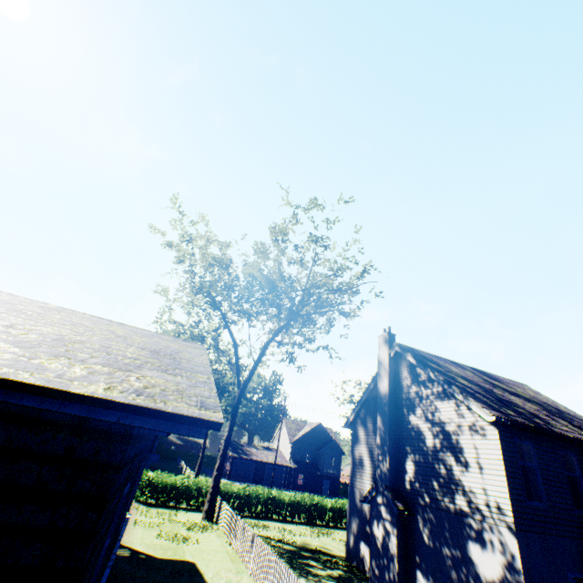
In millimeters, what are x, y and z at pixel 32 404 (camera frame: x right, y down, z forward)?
(-1519, 665, 1708)

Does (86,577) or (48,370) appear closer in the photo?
(48,370)

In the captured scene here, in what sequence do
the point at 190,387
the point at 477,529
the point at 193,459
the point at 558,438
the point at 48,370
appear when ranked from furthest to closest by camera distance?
the point at 193,459, the point at 558,438, the point at 477,529, the point at 190,387, the point at 48,370

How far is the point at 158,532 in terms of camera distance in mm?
15234

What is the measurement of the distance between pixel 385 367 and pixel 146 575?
14026mm

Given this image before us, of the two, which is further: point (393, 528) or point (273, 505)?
point (273, 505)

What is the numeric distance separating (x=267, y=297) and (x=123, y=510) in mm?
18086

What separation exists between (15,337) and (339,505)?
3055 centimetres

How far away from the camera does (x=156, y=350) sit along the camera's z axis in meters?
4.54

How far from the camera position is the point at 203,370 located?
3.90m

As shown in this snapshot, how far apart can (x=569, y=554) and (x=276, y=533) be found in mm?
15761

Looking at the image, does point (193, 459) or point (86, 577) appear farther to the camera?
point (193, 459)

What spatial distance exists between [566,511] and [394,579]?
7242mm

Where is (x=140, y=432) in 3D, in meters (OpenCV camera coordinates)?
(-1.87, 1.74, 3.61)

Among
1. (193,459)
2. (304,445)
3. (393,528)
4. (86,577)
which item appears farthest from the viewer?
(193,459)

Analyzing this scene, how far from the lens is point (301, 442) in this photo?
5278cm

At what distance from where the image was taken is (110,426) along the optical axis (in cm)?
278

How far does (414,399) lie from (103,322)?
48.0 feet

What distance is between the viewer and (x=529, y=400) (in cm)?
1581

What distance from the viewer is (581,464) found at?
12.0 m

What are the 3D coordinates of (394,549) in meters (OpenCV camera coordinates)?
(4.55, 11.37, 12.84)

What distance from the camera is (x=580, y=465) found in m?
11.9

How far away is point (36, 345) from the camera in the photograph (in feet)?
8.51
